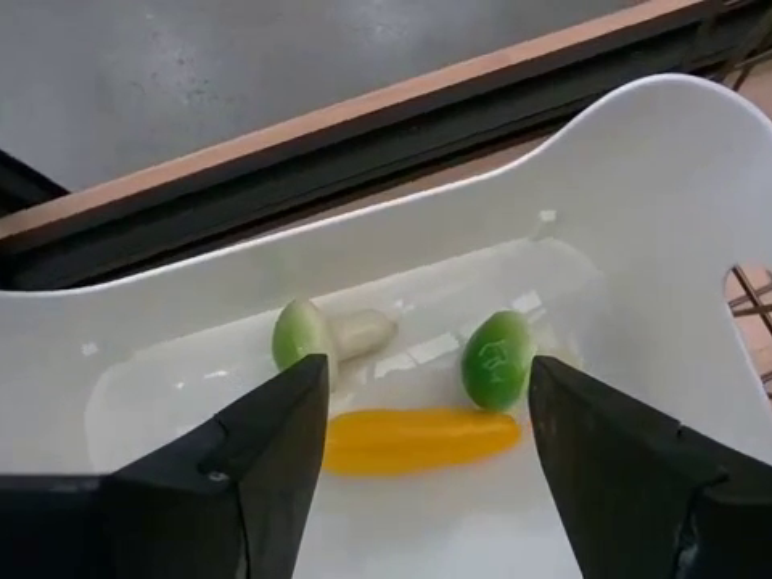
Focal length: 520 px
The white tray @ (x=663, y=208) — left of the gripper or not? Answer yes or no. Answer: no
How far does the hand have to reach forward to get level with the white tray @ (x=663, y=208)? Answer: 3 cm
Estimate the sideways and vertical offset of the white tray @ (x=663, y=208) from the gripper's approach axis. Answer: 6 cm right; 3 cm up
